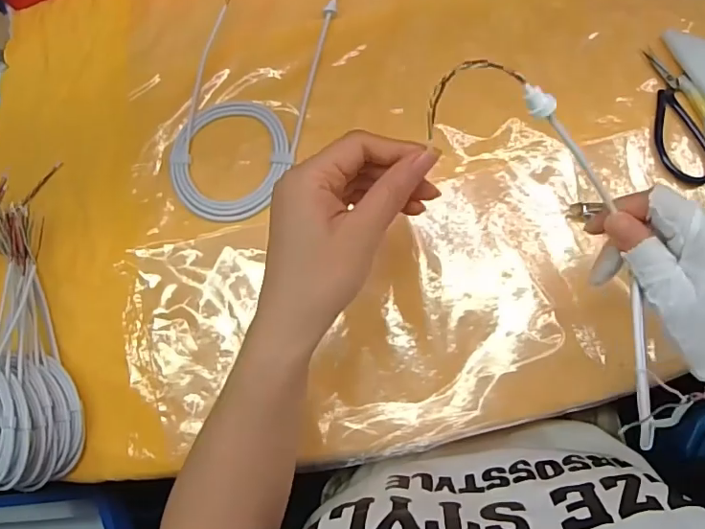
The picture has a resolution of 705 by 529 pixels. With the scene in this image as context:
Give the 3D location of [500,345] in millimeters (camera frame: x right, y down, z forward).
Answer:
(100, 56, 393)

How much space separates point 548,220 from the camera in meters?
0.403

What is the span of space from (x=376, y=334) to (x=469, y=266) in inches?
3.15

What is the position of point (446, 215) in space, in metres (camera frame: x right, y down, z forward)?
(0.066, -0.034, 0.412)

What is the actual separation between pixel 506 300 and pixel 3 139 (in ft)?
1.532

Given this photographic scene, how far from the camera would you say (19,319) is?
40.4cm

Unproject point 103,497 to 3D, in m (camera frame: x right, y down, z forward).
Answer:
(-0.289, 0.276, 0.609)

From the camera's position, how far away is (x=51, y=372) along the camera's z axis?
1.375 feet

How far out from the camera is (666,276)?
262 millimetres

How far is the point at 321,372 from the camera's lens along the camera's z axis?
1.369 ft

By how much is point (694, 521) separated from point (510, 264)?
215 mm

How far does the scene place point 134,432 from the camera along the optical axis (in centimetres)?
42.2

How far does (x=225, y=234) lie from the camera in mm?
436

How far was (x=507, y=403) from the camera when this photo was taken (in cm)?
38.6

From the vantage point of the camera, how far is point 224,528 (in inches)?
12.41

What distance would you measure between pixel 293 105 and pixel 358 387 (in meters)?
0.216
